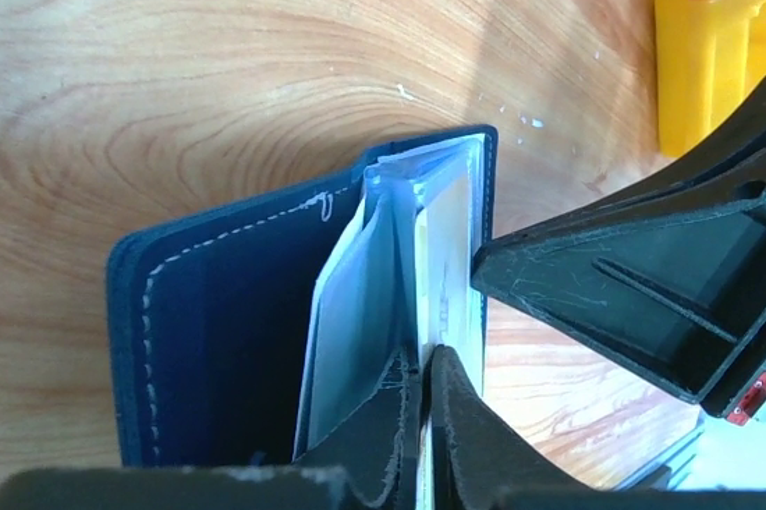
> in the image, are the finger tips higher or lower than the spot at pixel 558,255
Lower
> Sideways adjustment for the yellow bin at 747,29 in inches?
Right 5.5 inches
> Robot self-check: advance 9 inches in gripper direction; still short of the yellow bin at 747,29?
No
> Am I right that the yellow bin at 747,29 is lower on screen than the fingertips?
No
